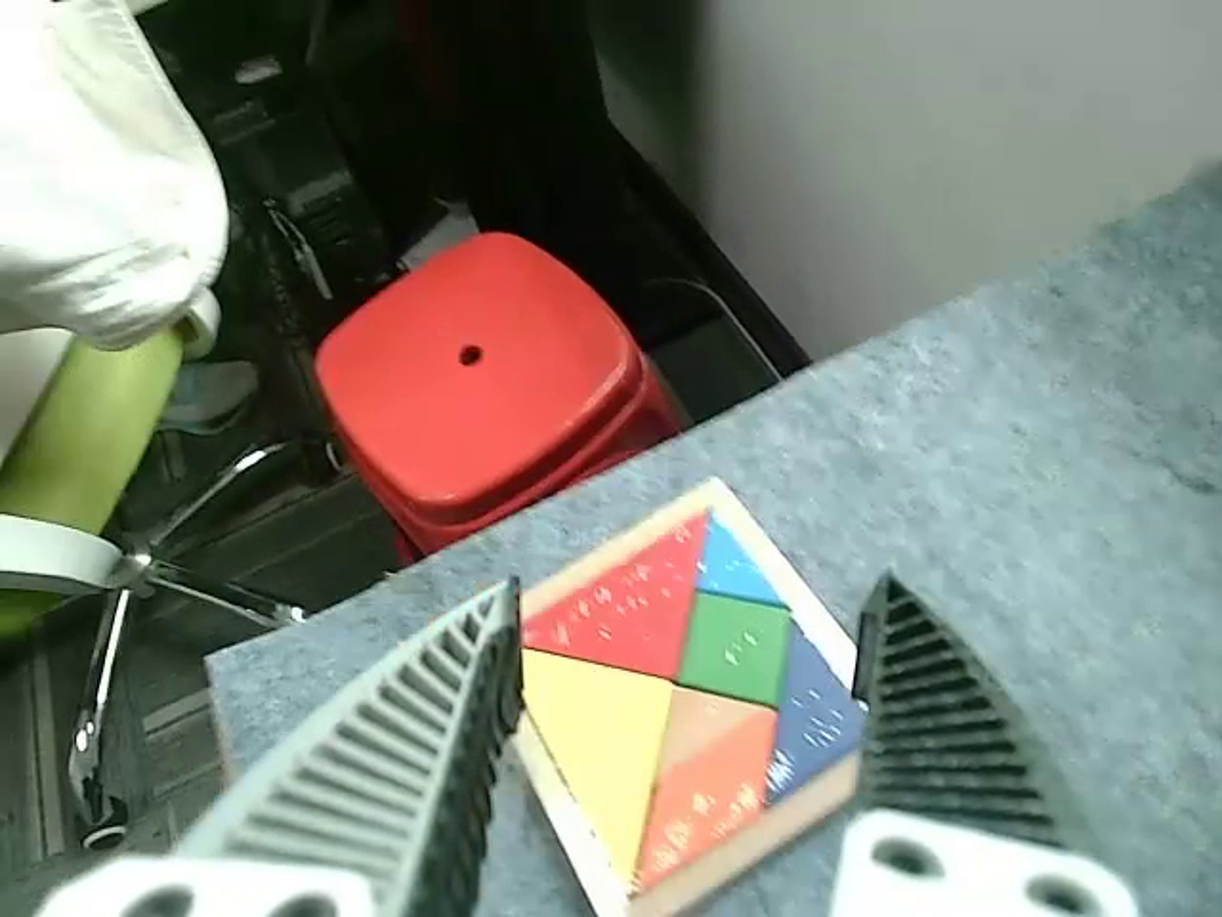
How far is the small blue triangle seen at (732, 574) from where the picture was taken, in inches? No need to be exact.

11

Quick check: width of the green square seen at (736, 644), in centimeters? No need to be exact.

3

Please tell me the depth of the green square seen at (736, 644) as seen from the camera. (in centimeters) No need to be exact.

27

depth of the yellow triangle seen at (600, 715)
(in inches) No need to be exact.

10

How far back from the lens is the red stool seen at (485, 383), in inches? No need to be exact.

23

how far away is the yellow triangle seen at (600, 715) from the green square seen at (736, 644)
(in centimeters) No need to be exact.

5

